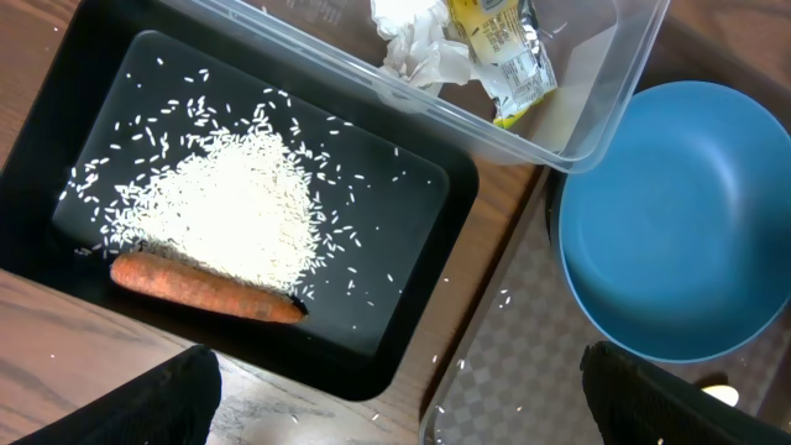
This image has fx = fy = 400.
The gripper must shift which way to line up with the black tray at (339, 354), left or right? The answer is left.
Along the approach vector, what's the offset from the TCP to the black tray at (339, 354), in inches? Something like 6.2 in.
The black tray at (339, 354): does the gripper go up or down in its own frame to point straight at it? Move down.
